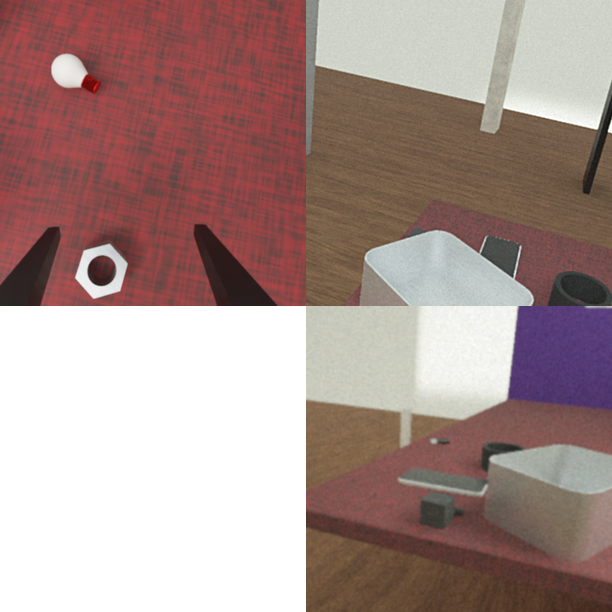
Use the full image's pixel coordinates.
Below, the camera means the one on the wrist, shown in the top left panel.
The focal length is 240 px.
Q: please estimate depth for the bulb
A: ~0.187 meters
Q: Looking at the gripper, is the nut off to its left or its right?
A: left
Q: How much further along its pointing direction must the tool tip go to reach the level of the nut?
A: ~0.024 meters
